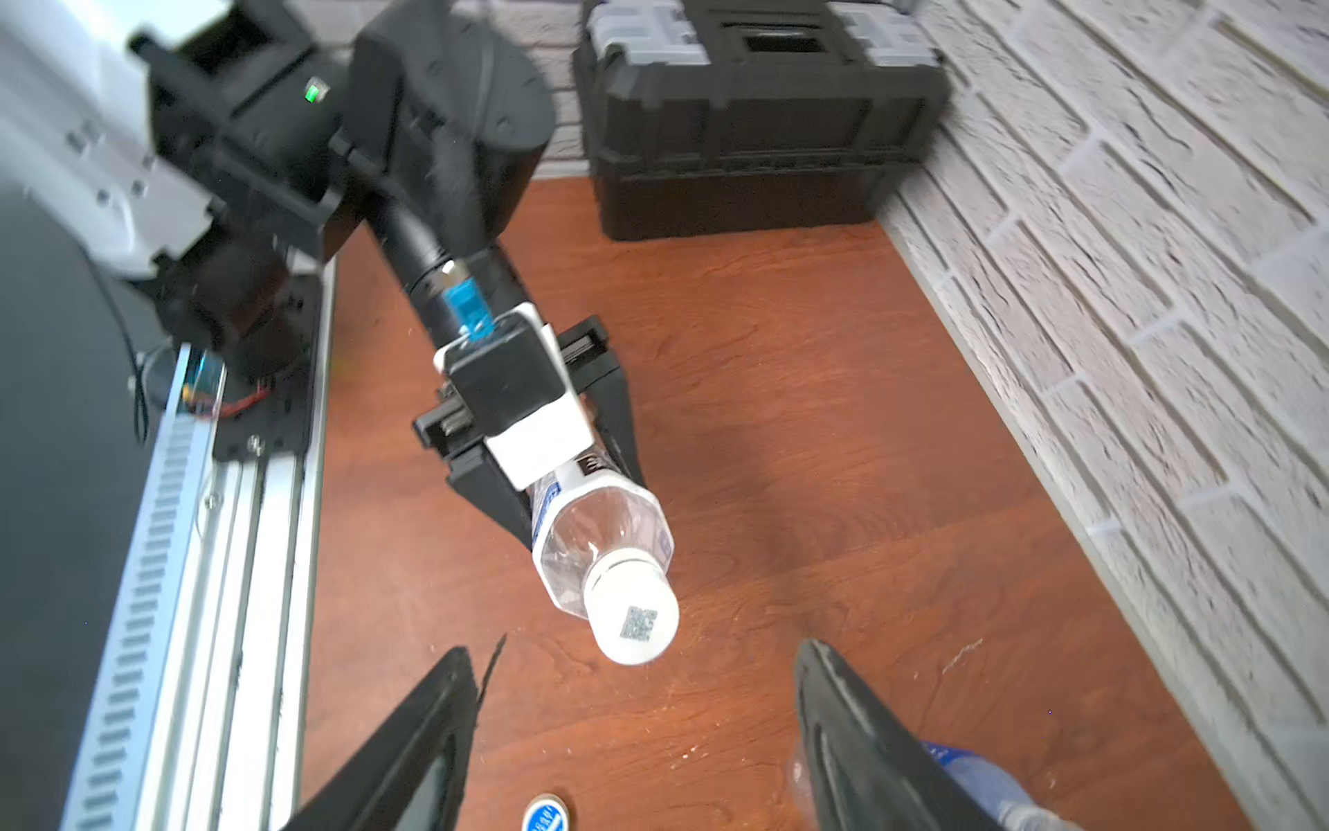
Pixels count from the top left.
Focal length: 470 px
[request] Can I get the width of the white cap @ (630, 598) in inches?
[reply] 1.1 inches
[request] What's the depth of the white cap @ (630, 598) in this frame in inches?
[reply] 5.9 inches
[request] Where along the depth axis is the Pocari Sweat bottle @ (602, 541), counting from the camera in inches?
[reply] 6.6 inches
